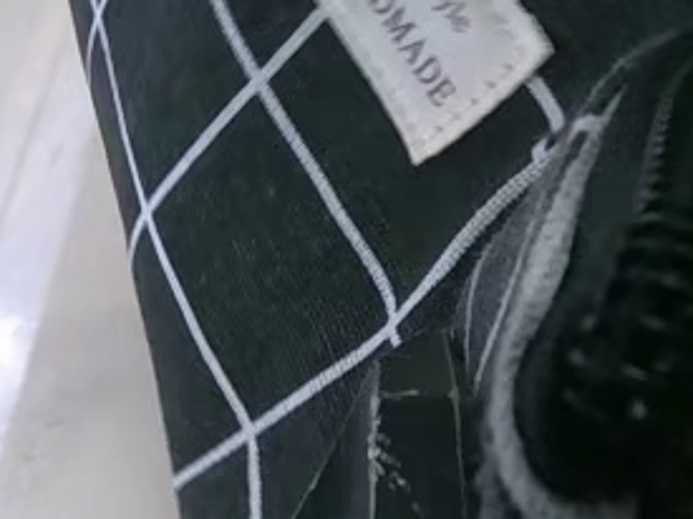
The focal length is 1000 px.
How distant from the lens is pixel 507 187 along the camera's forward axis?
0.365ft

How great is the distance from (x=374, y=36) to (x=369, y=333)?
3.9cm

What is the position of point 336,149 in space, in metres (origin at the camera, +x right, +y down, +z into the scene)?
(-0.001, -0.015, 0.138)

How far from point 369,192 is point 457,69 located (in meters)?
0.02

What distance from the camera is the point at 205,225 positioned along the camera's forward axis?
161 mm

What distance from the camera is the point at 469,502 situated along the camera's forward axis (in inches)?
2.58

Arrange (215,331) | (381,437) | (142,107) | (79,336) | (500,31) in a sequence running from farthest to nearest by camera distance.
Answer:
(79,336) > (142,107) > (215,331) > (500,31) > (381,437)

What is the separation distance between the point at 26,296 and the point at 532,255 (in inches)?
8.37

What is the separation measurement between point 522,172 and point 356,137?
32 mm

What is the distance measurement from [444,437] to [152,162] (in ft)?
0.39

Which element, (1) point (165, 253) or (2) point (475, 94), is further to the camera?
(1) point (165, 253)

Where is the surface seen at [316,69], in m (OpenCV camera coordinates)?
(-0.004, -0.027, 0.143)

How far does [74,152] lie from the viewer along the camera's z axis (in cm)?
28.0

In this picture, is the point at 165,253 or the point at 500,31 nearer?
the point at 500,31

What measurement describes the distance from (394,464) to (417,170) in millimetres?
63

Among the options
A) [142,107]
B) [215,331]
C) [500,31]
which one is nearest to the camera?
[500,31]

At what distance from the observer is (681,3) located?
9.0 centimetres

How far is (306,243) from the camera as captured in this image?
14.0cm

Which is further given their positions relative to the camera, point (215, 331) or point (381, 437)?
point (215, 331)

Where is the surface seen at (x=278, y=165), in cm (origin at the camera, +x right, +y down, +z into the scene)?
(-1.0, -1.4, 14.7)

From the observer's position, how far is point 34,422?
0.723 feet

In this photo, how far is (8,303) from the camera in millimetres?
255

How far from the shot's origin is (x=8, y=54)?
34.3 cm
